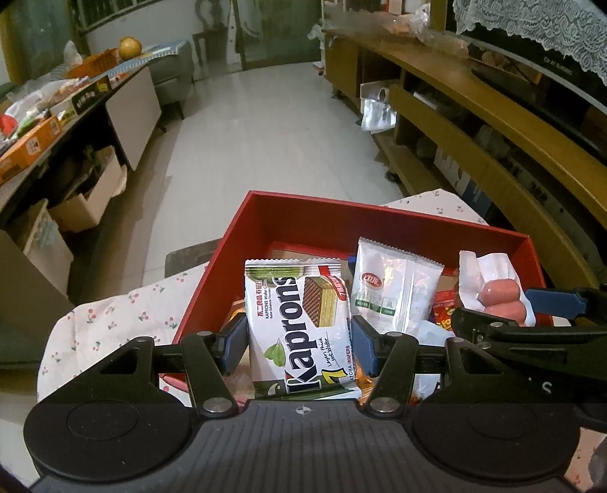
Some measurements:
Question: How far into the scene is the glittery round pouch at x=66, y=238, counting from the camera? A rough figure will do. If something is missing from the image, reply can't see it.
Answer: can't see it

Question: Give me the range from the camera to the red logo at x=371, y=280. A rough figure will do. If something is missing from the image, reply can't see it.
Answer: 20 centimetres

Question: Work out how far the red box at x=379, y=220 is from the camera's viewpoint. A rough figure will do. If something is missing from the image, reply can't see it.
Answer: 25 centimetres

